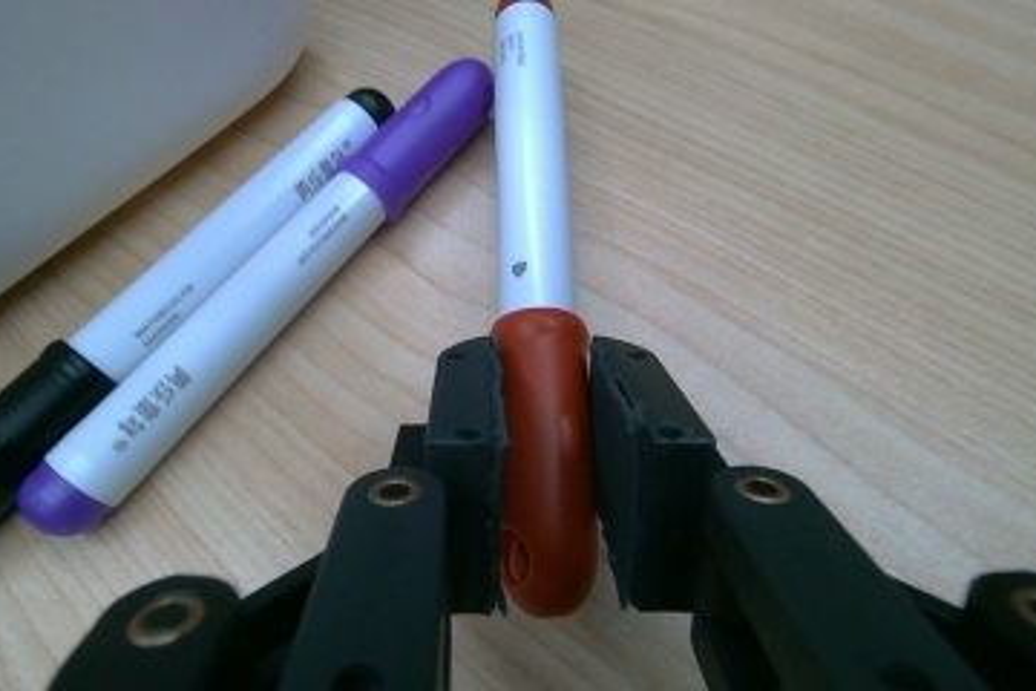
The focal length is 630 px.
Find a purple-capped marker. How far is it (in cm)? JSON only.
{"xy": [99, 462], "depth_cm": 11.3}
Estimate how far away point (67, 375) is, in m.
0.12
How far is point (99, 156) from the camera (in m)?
0.13
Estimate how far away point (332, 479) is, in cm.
12.2
